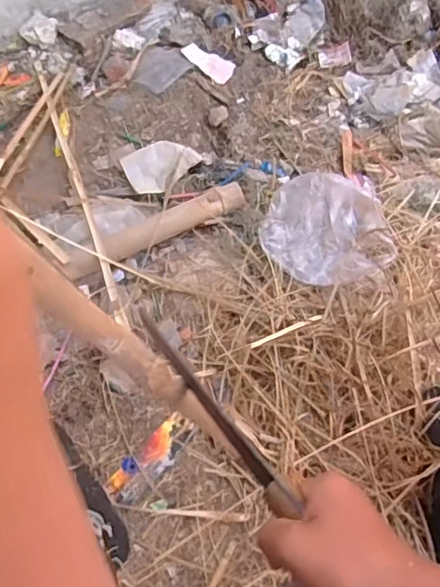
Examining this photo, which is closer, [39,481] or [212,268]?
[39,481]

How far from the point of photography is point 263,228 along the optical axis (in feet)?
2.92

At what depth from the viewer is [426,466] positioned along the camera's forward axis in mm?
654

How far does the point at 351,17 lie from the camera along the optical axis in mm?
1146

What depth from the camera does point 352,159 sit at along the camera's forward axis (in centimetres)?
101.2

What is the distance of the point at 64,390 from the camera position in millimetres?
843

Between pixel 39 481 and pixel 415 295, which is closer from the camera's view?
pixel 39 481

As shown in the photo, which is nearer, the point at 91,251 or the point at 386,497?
the point at 386,497

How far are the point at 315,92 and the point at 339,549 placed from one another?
3.289 feet

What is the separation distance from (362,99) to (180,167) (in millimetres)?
411

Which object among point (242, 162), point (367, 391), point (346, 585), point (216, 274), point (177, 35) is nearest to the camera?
point (346, 585)

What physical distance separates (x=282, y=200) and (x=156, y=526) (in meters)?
0.52

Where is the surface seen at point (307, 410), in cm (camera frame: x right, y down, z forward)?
(12.3, 16.1, 74.1)

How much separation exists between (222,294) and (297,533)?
0.55 meters

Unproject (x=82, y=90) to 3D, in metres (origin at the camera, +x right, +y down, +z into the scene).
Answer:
(-0.308, -0.458, 1.189)

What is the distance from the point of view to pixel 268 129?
1.08 m

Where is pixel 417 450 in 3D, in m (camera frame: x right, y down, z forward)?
(0.249, 0.196, 0.665)

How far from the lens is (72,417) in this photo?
82.1 cm

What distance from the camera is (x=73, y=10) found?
4.272 feet

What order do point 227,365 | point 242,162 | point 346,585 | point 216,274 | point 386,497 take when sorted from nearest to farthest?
point 346,585
point 386,497
point 227,365
point 216,274
point 242,162

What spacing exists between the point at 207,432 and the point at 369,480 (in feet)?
0.76

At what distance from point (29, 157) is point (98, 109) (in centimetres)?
19.4

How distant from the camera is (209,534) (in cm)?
70.5
